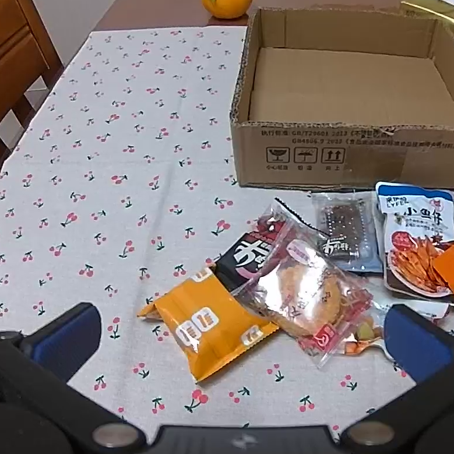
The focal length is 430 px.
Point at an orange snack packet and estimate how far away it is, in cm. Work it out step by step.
Location: (211, 327)
Edge pixels: (182, 283), (234, 358)
Size in the image = sqrt((234 - 182)^2 + (358 - 283)^2) = 91 px
Actual size ≈ 6.6 cm
Distance from the camera = focal length * actual size / size in the image = 430 * 6.6 / 91 = 31.2 cm
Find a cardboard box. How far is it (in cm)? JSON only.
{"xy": [343, 98], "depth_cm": 47.1}
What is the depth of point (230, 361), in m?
0.28
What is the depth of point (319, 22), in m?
0.52
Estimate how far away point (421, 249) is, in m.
0.32
